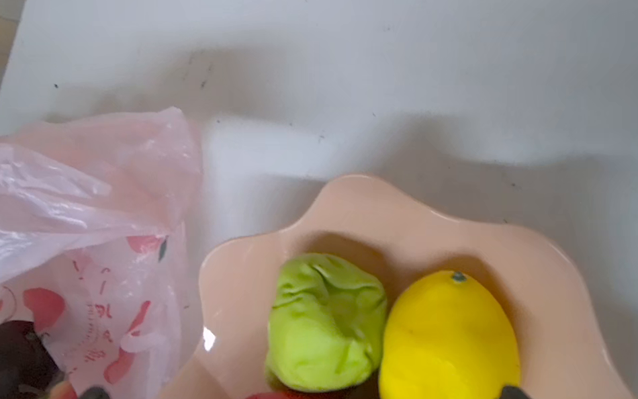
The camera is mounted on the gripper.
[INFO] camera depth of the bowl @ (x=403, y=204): 233 millimeters
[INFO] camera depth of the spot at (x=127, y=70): 423 millimeters
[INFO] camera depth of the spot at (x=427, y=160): 290 millimeters
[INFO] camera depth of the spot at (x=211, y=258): 267 millimeters
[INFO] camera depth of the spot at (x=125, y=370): 339 millimeters
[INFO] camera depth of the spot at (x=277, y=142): 339 millimeters
